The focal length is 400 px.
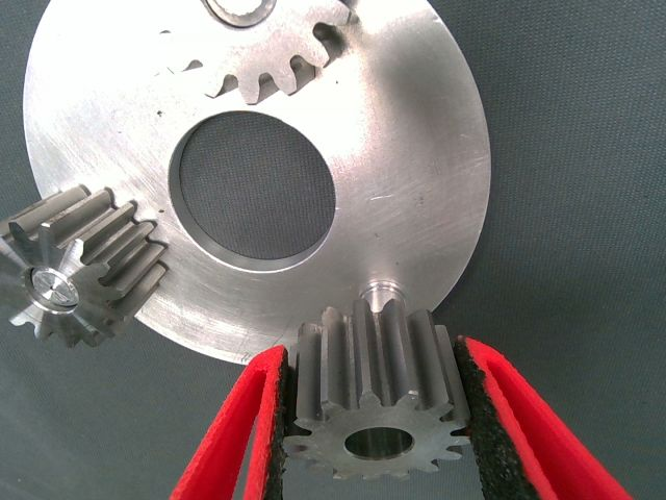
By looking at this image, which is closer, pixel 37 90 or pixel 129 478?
pixel 37 90

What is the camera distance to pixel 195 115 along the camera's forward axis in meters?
0.10

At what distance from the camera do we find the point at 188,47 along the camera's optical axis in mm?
75

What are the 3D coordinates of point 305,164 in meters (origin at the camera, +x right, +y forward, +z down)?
(-0.008, 0.115, -0.027)

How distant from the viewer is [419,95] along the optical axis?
99 mm

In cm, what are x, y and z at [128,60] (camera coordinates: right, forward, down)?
(-5.1, 9.8, -4.9)

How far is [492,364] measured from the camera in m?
0.08

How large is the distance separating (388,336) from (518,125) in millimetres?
66

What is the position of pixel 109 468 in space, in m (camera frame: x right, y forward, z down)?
(-0.115, 0.203, 0.108)

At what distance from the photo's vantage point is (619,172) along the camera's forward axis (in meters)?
0.11

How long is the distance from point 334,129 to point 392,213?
2.9 centimetres

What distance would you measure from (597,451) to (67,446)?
0.24 metres

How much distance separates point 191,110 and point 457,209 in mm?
76

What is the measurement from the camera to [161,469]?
20.0 centimetres

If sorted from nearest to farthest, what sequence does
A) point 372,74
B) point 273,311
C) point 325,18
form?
point 325,18 < point 372,74 < point 273,311

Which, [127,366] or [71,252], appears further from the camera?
[127,366]

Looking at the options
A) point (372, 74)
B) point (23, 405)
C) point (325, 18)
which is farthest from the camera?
point (23, 405)

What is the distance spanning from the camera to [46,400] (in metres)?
0.17

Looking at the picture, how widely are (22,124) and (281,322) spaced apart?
0.10 meters

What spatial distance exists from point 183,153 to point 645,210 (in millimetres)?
136

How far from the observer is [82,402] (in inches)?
6.85

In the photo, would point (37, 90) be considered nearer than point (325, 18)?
No

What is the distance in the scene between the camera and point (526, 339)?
0.464 ft
